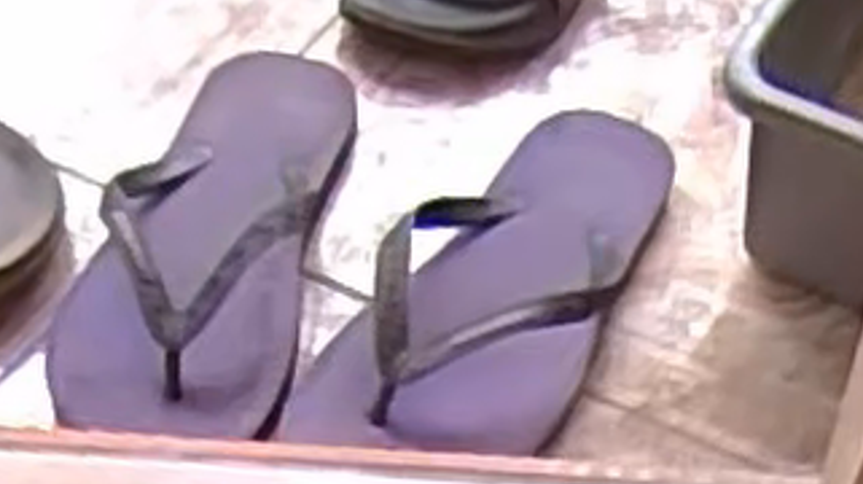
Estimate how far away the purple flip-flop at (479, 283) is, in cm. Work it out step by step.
Opposite edges: (607, 114), (404, 450)
Actual span ≈ 18.1 cm
Apparent span = √((607 - 404)² + (450 - 114)²) = 393 px
Focal length ≈ 1840 px
Distance = focal length · actual span / apparent span = 1840 · 18.1 / 393 = 84.7 cm
